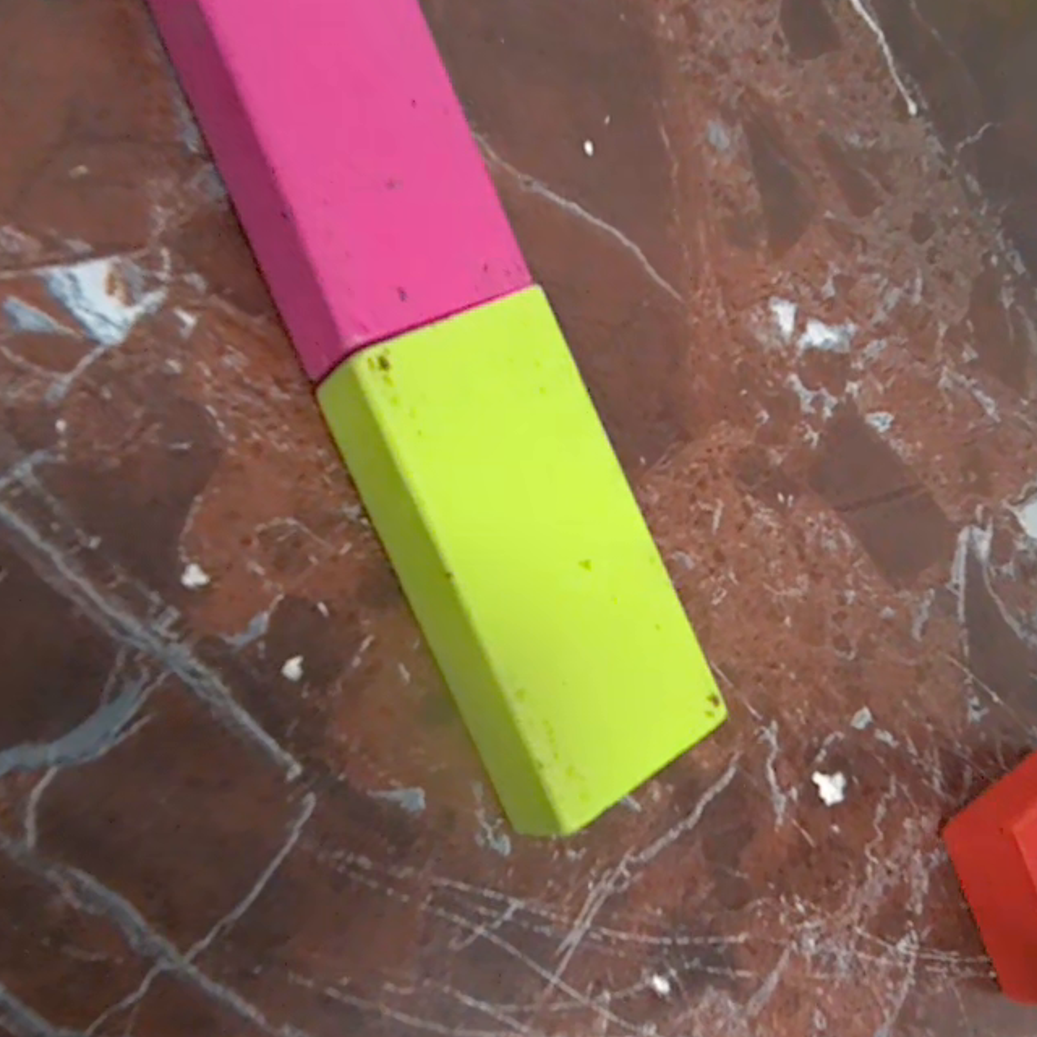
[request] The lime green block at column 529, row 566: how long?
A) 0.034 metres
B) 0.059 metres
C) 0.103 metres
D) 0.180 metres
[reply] B) 0.059 metres
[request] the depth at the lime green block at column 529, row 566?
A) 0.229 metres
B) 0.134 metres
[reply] B) 0.134 metres
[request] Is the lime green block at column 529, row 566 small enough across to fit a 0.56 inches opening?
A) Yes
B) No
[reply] B) No
